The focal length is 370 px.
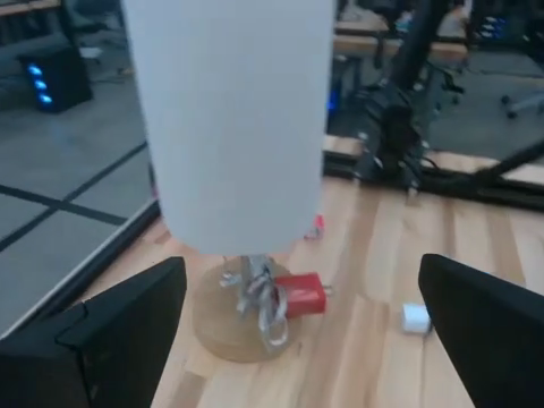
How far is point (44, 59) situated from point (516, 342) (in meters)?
3.902

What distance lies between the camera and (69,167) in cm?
261.7

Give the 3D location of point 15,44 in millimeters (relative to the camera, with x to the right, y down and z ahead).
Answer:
(-2237, -1388, 3200)

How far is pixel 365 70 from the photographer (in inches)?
125.64

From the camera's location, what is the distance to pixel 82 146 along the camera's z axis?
287.5cm

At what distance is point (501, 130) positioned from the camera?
305.1 cm

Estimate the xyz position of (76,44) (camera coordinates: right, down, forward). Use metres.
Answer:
(-1.849, -1.507, 3.475)

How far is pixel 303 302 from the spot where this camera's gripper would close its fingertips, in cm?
33.1

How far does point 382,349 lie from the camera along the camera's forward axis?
0.438m

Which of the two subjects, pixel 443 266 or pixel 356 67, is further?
pixel 356 67

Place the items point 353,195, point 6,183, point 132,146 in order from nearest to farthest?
1. point 353,195
2. point 6,183
3. point 132,146

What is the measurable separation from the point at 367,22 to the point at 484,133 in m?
1.653

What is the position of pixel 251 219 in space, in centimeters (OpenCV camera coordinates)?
(-1.7, 1.3, 30.6)

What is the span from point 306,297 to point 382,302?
0.132 metres

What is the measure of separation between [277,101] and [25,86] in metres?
4.209

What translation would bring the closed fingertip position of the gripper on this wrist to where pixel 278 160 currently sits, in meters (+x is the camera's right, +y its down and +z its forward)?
(-0.006, -0.054, 0.177)

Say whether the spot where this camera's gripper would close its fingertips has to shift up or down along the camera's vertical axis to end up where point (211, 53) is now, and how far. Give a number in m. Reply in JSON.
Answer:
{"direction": "up", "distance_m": 0.118}

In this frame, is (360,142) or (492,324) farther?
(360,142)

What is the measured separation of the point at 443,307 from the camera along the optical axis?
0.094 metres

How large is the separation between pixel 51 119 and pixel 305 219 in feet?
12.143

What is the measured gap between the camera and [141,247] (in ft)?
1.951

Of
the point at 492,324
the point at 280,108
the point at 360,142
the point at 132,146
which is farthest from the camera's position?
the point at 132,146

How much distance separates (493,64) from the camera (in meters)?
4.269

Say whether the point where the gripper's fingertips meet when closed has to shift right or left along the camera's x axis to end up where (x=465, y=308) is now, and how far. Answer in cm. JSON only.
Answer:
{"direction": "right", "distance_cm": 3.5}

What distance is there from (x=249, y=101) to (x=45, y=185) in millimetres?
2613

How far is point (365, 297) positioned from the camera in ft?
1.655

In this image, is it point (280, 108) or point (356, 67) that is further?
point (356, 67)
